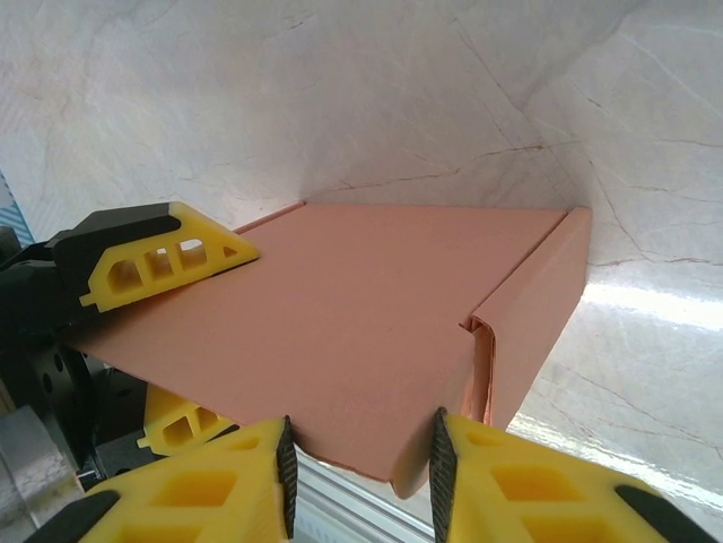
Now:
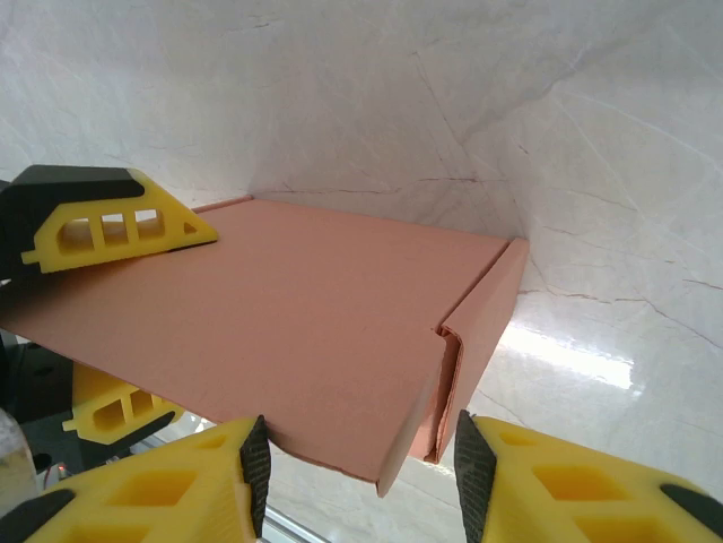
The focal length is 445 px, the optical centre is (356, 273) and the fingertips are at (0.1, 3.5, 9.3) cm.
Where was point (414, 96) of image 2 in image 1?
[460, 66]
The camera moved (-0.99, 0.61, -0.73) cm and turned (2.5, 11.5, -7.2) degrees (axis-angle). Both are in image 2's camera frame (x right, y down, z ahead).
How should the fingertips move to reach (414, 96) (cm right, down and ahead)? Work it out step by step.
Match in image 1: (460, 66)
Lens distortion: small, but there's too little parallax to triangulate reliably
Depth by eye ≈ 19.0 cm
Right of the camera = (x - centre x) × depth / focal length = (414 - 356) × 19.0 / 445 = 2.5 cm
Down from the camera = (y - centre y) × depth / focal length = (96 - 273) × 19.0 / 445 = -7.6 cm
From the fingertips = (right, down, depth) - fingertips = (2.5, -7.6, 19.0) - (0.1, 3.5, 9.3) = (2.4, -11.1, 9.7) cm
Is that point where the fingertips would close? no
